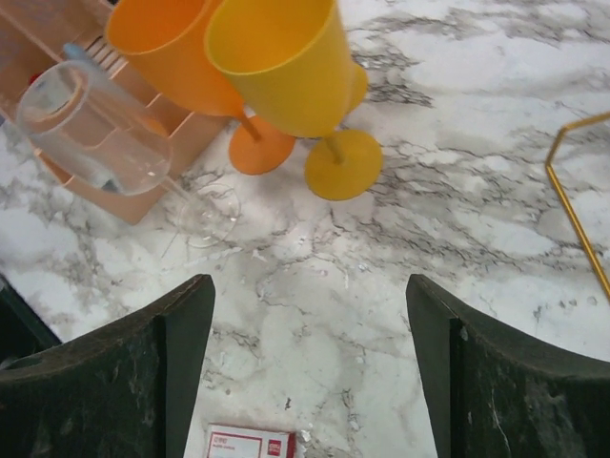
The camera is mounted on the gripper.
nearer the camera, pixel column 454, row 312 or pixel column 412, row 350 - pixel column 454, row 312
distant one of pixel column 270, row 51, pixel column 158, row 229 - pixel column 158, row 229
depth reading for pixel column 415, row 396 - 11.3 inches
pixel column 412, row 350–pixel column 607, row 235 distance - 6.4 inches
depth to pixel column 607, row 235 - 11.2 inches
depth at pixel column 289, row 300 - 13.8 inches
